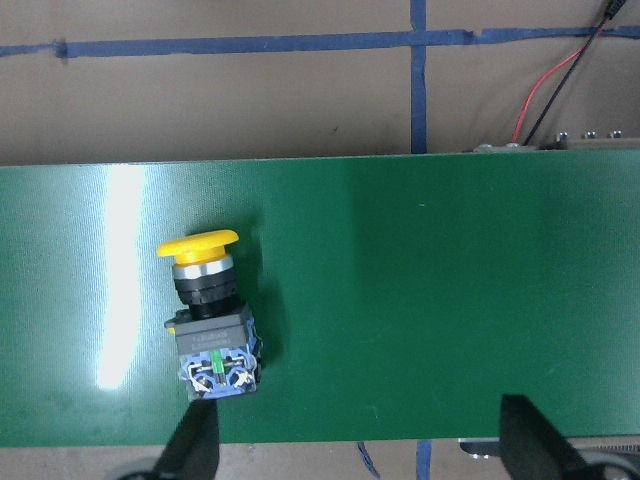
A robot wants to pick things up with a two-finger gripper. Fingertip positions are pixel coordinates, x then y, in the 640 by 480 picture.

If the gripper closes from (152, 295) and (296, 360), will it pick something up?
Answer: Yes

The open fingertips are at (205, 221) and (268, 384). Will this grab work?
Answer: Yes

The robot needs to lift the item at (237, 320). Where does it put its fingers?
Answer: [[154, 322], [271, 299]]

